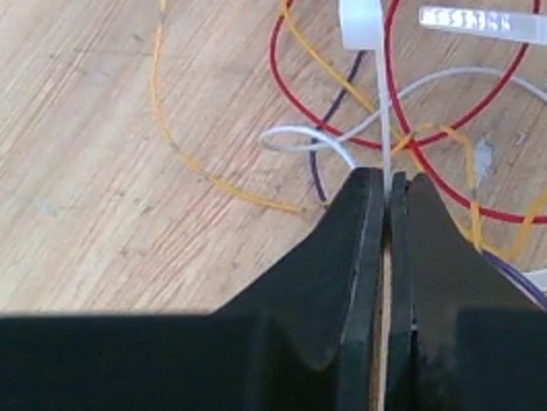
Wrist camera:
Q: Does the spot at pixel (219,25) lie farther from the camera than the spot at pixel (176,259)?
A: Yes
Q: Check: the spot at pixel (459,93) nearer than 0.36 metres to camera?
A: Yes
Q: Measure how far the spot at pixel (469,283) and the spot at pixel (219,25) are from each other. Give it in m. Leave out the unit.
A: 0.276
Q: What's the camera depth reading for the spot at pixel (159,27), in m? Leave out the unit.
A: 0.366
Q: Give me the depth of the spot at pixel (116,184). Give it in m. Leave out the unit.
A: 0.332
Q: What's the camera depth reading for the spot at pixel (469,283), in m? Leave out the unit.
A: 0.090
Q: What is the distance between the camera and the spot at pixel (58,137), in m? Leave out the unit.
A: 0.363
